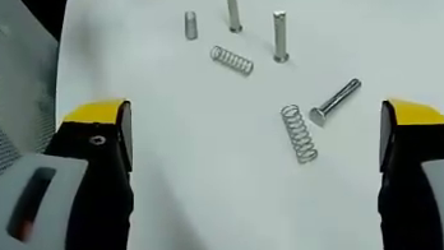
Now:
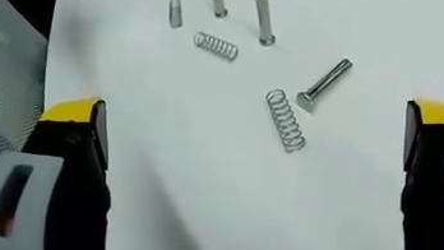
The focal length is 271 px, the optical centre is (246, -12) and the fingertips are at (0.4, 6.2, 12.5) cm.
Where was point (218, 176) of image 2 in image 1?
[232, 184]
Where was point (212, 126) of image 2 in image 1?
[227, 137]
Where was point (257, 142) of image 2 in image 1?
[270, 153]
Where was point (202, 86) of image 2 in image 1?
[217, 98]
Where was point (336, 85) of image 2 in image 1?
[346, 102]
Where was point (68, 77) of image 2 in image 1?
[80, 81]
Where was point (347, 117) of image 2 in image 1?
[356, 133]
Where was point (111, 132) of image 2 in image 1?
[134, 134]
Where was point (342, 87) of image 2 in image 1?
[352, 104]
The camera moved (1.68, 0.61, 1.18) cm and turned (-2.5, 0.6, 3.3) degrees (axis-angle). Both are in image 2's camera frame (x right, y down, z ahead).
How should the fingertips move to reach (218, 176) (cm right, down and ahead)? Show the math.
Same point in image 1: (232, 184)
Lens distortion: too large to triangulate
Estimated depth ~ 15.2 cm
Right of the camera ~ -1.9 cm
Down from the camera ~ 12.9 cm
Offset = (right, down, depth) - fingertips = (-1.9, 12.9, 15.2) - (0.4, 6.2, 12.5) = (-2.3, 6.7, 2.7) cm
Is that point where the fingertips would close? no
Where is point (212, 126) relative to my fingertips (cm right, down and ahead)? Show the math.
Same point in image 1: (227, 137)
Lens distortion: too large to triangulate
Estimated depth ~ 19.3 cm
Right of the camera ~ -2.7 cm
Down from the camera ~ 10.9 cm
Offset = (right, down, depth) - fingertips = (-2.7, 10.9, 19.3) - (0.4, 6.2, 12.5) = (-3.1, 4.7, 6.8) cm
Is that point where the fingertips would close? no
